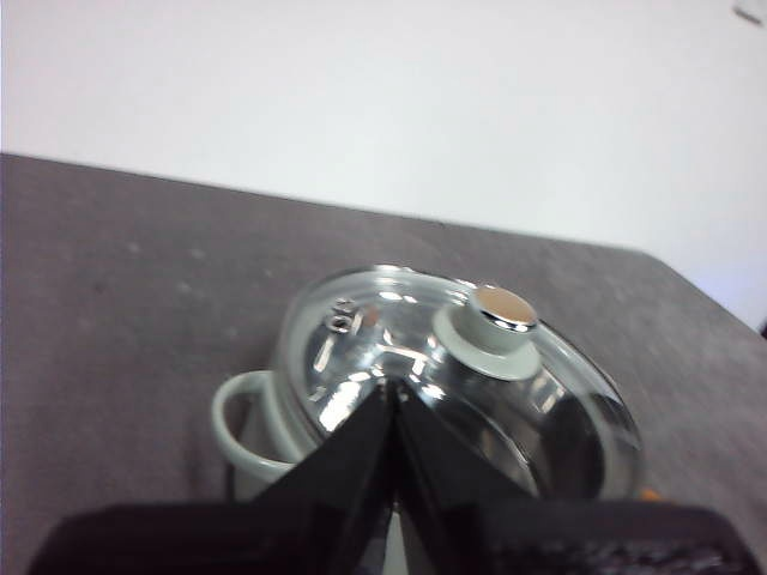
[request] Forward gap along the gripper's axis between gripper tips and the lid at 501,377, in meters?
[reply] 0.158
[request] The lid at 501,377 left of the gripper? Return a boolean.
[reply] False
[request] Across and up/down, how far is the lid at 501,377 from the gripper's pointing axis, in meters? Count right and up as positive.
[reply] 0.062, -0.085
